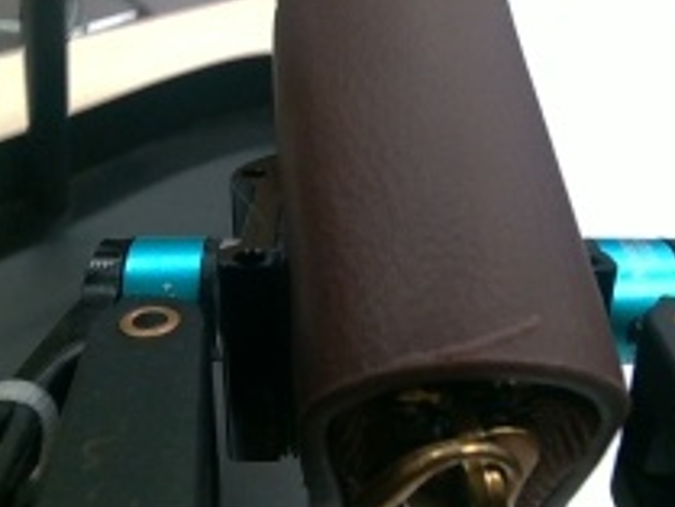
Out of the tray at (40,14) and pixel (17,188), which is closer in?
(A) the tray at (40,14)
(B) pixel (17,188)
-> (A)
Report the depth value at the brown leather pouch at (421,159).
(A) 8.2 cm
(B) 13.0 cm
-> (A)
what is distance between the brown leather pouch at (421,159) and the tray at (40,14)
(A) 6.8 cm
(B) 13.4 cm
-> (B)
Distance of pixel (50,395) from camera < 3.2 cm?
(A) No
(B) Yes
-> (A)
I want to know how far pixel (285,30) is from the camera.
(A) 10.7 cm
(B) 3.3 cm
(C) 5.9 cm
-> (A)
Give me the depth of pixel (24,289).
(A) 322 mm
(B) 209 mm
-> (B)
